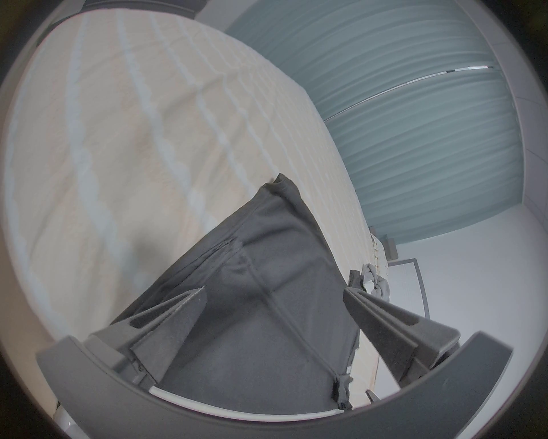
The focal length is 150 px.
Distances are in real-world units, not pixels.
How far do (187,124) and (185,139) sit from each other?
0.023 meters

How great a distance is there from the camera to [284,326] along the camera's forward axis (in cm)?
16.1

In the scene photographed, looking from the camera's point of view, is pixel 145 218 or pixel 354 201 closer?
pixel 145 218

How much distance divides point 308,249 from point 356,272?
329 millimetres

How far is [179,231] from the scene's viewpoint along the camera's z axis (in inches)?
4.32

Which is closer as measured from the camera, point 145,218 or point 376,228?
point 145,218

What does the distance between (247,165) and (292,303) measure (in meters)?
0.197

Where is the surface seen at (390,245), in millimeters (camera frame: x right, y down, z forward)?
(1487, 331, 1566)

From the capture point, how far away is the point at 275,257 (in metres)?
0.181

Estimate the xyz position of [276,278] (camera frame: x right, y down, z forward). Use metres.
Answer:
(0.003, 0.071, 0.173)

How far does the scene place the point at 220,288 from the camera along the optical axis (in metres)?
0.118

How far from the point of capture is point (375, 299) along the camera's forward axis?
66mm

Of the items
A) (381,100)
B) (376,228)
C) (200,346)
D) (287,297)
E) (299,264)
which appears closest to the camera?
(200,346)

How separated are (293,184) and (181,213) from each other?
181 millimetres

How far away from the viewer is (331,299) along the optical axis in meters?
0.285

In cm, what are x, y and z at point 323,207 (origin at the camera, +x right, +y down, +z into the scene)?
(13.2, -3.3, 38.3)

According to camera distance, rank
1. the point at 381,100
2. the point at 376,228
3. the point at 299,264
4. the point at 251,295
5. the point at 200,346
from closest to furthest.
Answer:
the point at 200,346
the point at 251,295
the point at 299,264
the point at 381,100
the point at 376,228

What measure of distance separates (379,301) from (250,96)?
0.364 meters

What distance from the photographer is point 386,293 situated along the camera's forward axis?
55.2 cm

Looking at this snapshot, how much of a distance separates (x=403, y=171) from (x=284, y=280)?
1696 mm

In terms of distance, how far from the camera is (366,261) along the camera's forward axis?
780 mm

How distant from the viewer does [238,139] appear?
0.192 m

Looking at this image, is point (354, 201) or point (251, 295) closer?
point (251, 295)
